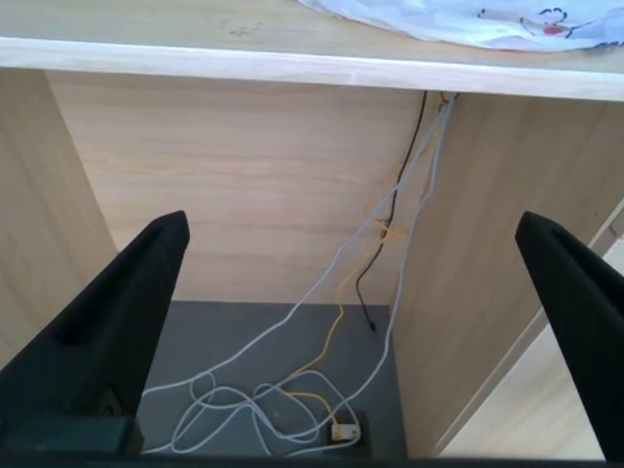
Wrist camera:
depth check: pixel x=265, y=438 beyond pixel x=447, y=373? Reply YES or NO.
YES
